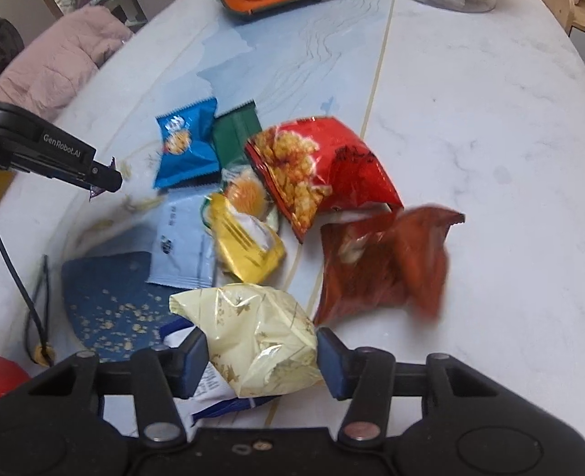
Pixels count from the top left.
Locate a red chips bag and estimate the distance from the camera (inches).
column 316, row 163, 8.1 inches
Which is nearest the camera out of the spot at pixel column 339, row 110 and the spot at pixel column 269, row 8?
spot at pixel column 339, row 110
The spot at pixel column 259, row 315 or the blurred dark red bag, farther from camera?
blurred dark red bag
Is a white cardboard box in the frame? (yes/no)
No
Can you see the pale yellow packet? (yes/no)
Yes
